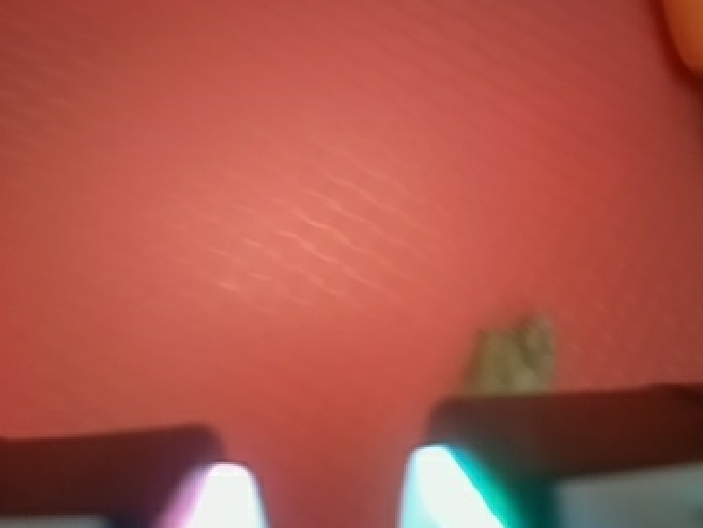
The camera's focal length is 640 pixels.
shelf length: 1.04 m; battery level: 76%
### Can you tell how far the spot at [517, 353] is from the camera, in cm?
21.4

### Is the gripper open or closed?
The gripper is open, with a gap between its fingers.

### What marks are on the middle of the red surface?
Faint, light wavy lines

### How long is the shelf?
The shelf is 1.04 m long.

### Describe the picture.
A blurry close-up of a textured red surface, with two gripper fingers at the bottom, a small greenish-brown object near the right finger and something orange in the top right corner.

